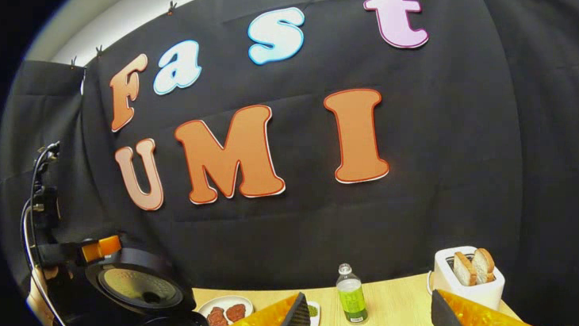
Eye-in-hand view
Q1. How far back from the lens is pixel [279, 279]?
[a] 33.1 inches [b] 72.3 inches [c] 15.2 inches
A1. a

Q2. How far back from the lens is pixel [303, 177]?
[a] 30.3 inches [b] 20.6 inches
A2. a

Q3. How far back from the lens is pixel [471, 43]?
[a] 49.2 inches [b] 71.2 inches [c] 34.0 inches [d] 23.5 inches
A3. d

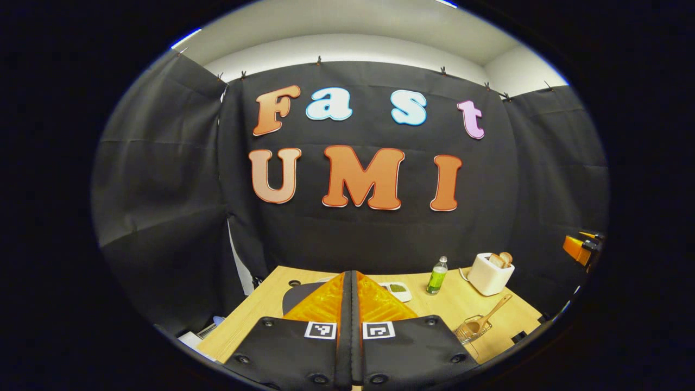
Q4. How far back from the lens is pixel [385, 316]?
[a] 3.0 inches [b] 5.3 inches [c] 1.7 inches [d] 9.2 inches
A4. a

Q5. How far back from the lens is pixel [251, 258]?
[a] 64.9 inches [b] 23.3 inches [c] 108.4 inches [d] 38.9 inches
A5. d

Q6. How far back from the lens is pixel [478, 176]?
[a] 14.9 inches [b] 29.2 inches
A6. b

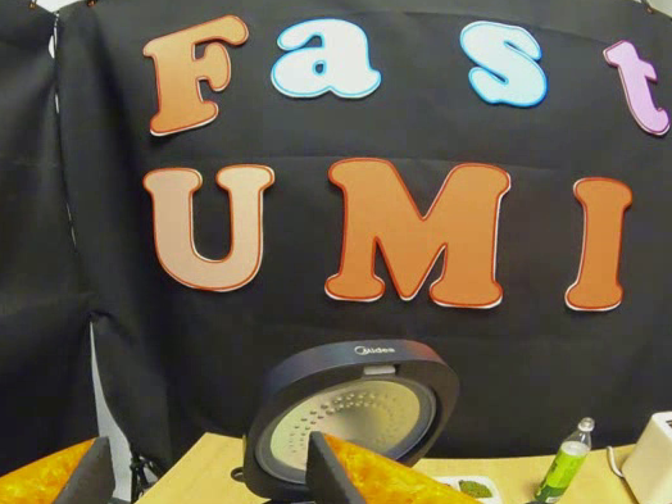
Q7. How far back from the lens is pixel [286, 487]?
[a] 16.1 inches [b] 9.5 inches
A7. a

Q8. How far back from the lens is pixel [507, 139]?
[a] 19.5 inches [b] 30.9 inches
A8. b

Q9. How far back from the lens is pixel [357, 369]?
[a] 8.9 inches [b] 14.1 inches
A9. b

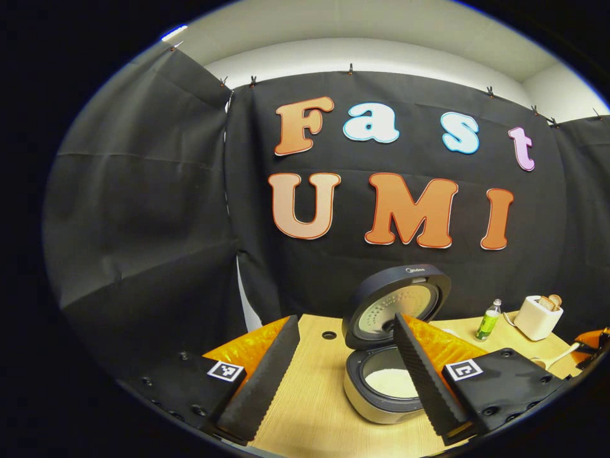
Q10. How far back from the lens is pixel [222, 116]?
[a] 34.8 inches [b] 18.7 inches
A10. a

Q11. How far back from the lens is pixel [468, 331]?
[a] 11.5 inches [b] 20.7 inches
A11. b

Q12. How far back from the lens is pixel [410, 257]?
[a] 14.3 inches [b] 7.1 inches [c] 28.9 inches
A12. c

